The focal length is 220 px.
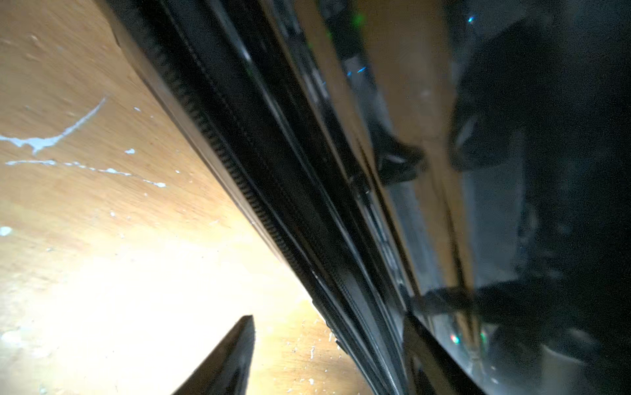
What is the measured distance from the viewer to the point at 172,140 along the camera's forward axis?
0.508 ft

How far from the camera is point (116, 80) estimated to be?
13.3 cm

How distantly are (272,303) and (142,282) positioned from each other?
0.112 m

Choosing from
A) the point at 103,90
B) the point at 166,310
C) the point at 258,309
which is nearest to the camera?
the point at 103,90

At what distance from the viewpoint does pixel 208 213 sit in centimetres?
17.5

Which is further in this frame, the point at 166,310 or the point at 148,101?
the point at 166,310

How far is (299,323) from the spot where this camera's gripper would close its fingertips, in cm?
17.5

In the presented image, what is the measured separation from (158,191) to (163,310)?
8.4 centimetres

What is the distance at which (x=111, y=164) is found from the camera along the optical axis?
0.448ft

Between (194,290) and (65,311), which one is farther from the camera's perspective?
(194,290)

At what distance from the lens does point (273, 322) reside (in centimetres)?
22.7

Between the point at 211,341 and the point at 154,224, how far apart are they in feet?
0.353

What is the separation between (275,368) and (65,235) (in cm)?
21.2

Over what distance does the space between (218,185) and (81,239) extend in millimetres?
84

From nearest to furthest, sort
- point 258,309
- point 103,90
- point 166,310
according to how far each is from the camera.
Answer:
point 103,90 → point 166,310 → point 258,309

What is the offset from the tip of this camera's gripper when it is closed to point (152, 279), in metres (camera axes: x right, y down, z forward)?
(-0.119, 0.005, 0.063)

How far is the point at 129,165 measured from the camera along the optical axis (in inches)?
5.59

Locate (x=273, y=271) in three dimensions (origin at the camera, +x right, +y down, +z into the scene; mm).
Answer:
(-44, 69, 219)

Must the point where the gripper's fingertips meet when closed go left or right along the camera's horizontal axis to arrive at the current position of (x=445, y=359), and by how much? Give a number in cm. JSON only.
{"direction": "right", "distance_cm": 4.0}

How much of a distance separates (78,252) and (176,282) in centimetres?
5.9

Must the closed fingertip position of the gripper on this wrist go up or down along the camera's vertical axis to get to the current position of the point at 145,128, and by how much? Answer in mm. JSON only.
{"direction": "up", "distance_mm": 93}

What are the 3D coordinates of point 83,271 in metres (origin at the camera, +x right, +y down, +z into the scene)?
(-0.144, 0.043, 0.135)

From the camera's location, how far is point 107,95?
0.432 feet

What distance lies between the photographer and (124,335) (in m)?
0.152

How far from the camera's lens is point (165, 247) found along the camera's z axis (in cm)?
16.0

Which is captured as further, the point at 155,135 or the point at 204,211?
the point at 204,211

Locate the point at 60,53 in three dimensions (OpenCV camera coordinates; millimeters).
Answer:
(-139, -73, 119)
